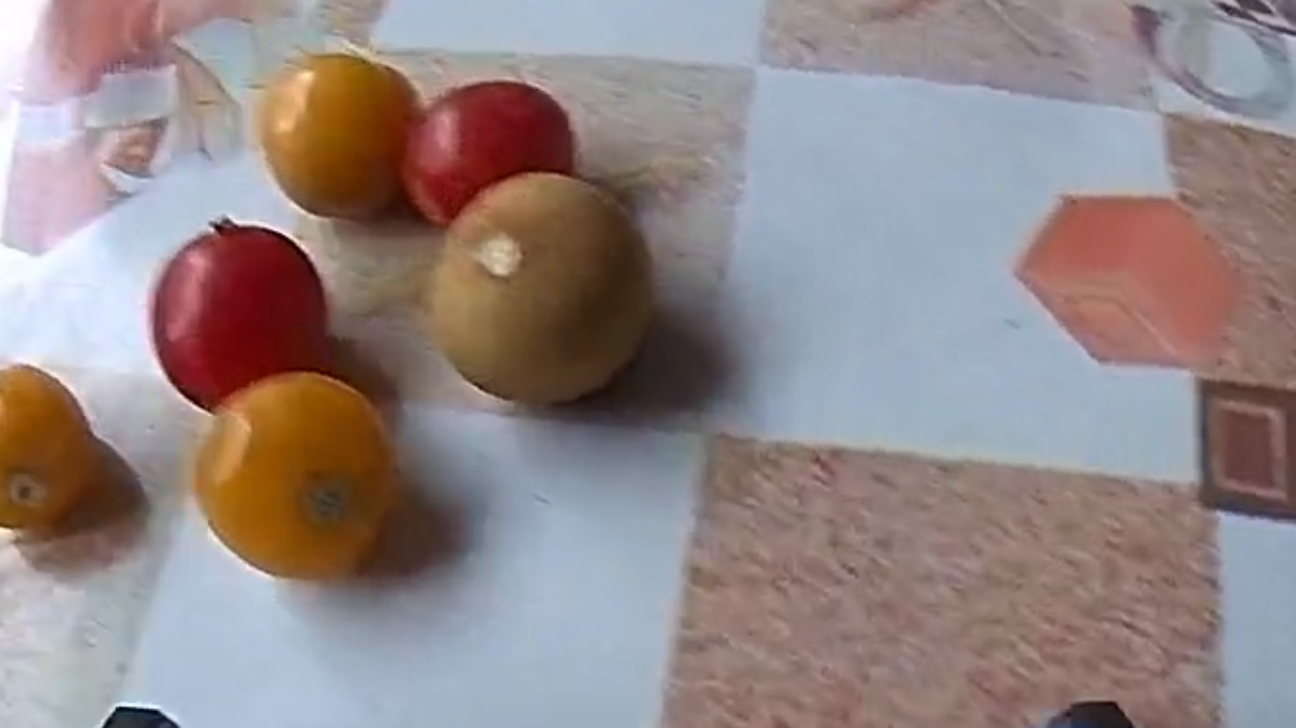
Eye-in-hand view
The round yellow tomato near (291,476) measures 2.2cm across.
The z-distance from the camera to the orange fruit near (24,459) is 13.1cm.
In this image, the depth of the round yellow tomato near (291,476) is roughly 12.2cm.
